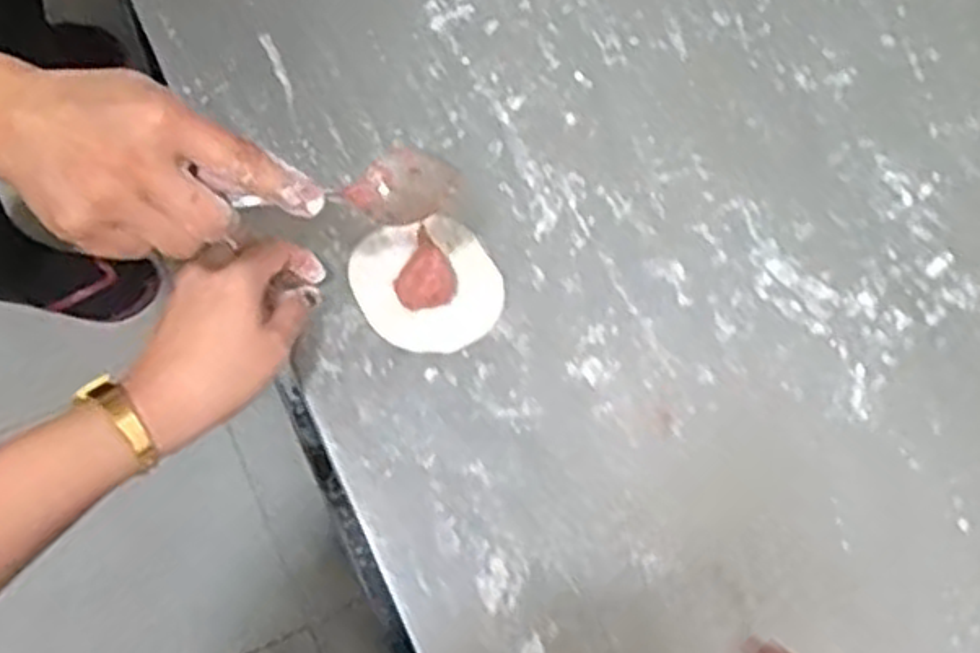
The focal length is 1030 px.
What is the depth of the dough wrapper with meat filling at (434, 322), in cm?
59.7
